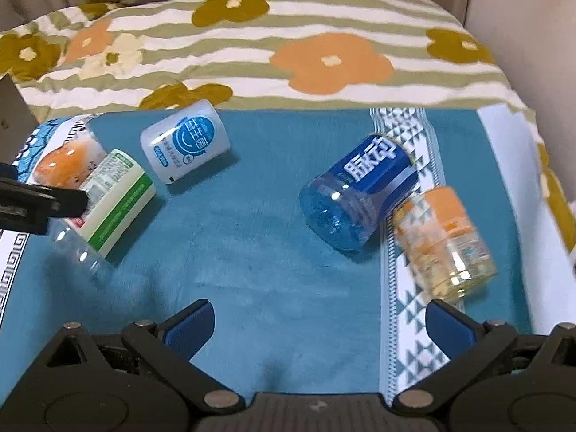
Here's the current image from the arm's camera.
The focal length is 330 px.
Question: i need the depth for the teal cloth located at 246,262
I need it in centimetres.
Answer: Approximately 26.1 cm.

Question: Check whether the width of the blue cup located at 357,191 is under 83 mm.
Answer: Yes.

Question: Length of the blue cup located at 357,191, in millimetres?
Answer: 97 mm or so.

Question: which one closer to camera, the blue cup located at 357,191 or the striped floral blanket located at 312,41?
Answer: That's the blue cup.

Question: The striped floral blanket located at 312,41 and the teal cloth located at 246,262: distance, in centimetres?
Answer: That's roughly 68.8 cm.

